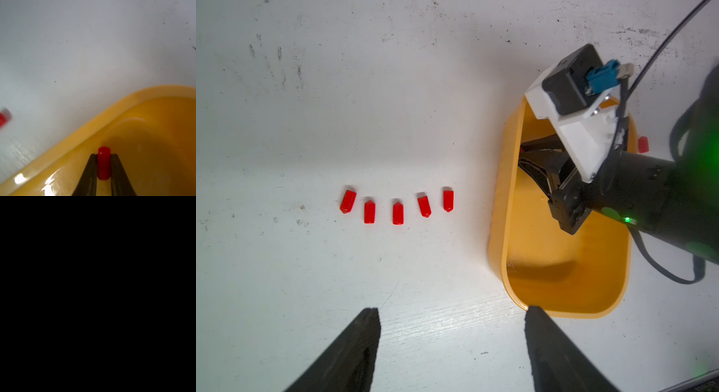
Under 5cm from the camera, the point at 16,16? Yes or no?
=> no
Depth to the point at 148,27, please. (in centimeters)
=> 12.8
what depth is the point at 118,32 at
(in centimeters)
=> 12.6
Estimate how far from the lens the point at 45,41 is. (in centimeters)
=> 12.2
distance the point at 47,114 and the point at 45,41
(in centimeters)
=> 7.5
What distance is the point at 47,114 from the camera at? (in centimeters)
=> 11.1
